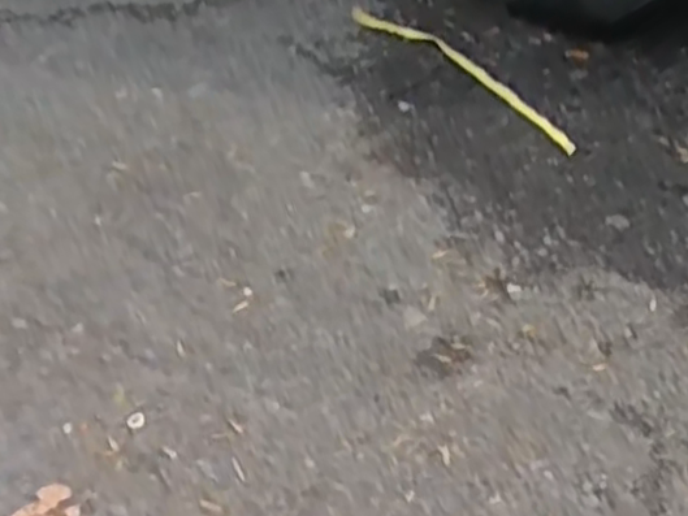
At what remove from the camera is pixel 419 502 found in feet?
2.54

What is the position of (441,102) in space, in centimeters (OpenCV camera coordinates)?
(13.8, -21.9, 123.4)

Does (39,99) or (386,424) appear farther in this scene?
(39,99)

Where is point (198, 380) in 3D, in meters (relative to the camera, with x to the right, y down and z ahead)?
(-0.145, 0.123, 0.897)

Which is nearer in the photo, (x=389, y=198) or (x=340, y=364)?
(x=340, y=364)

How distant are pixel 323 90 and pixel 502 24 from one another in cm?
33.5

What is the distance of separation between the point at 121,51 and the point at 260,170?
0.38m

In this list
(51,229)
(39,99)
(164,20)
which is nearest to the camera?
(51,229)

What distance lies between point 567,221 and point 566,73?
1.087 feet

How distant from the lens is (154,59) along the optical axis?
4.475ft

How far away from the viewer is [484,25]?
139.0 cm

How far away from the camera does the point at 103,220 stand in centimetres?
109.5

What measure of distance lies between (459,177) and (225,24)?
537 millimetres

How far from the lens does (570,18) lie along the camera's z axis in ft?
4.39

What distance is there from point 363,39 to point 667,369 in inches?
29.29

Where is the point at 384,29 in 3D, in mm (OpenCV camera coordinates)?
(65, -358, 1388)

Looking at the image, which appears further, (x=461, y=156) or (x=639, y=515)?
(x=461, y=156)

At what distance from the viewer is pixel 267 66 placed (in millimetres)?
1330

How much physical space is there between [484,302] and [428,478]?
0.23 meters

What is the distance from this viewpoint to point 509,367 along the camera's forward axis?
2.872 feet

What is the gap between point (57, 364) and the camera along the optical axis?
0.93m

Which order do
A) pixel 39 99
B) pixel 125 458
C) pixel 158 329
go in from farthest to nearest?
pixel 39 99
pixel 158 329
pixel 125 458

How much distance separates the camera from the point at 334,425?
84.5 centimetres
